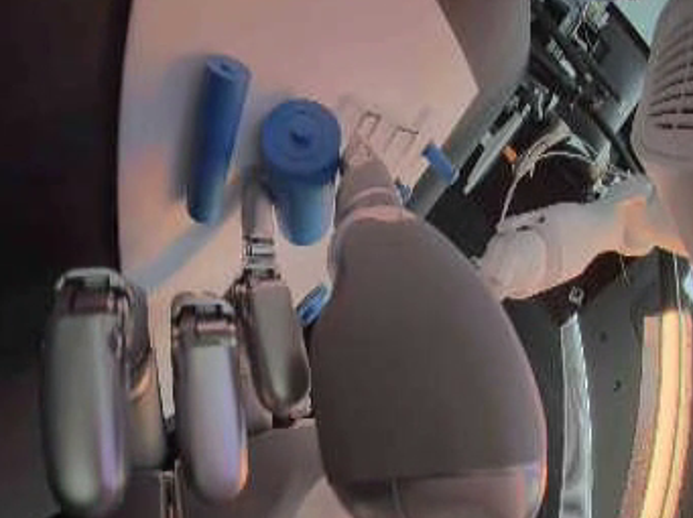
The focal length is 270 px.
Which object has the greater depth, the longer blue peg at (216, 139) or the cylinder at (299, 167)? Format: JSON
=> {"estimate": "cylinder"}
